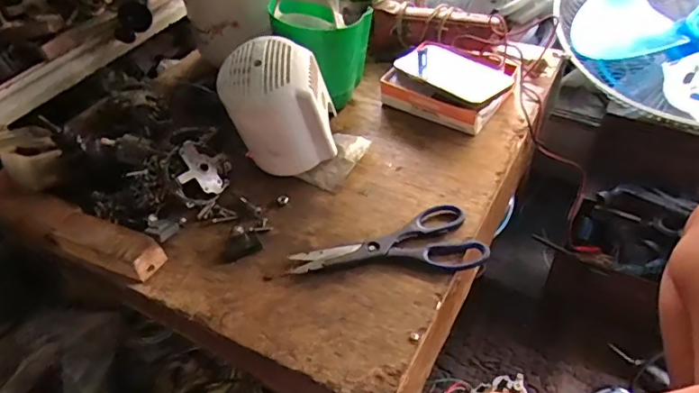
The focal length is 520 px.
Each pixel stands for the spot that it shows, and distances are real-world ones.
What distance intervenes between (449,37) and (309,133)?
31.1 centimetres

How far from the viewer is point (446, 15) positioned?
2.647 feet

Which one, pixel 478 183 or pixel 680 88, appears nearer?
pixel 478 183

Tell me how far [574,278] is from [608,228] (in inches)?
5.39

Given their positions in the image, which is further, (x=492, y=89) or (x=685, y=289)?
(x=492, y=89)

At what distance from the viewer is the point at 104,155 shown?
0.628 metres

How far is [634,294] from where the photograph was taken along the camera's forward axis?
76.4cm

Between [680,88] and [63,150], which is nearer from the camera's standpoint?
[63,150]

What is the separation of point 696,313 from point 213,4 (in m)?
0.716

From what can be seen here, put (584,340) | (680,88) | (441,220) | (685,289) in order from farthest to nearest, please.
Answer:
(584,340)
(680,88)
(441,220)
(685,289)

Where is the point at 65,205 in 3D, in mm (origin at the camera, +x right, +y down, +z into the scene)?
(-337, 10, 615)

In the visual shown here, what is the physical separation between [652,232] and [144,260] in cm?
74.4

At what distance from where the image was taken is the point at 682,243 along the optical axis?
1.753 feet

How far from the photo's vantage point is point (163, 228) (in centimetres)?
60.7

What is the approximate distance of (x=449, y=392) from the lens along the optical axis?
75.2 cm

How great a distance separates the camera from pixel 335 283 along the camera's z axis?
0.545 metres

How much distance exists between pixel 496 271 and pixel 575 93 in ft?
1.235

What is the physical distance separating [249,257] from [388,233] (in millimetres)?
159

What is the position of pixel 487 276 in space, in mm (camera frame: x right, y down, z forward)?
(241, 139, 904)

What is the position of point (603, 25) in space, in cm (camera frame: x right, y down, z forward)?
(45.3, -30.4, 92.4)

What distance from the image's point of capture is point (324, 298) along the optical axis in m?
0.532

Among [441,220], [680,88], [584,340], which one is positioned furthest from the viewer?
[584,340]

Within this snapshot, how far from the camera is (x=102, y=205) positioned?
0.624 m
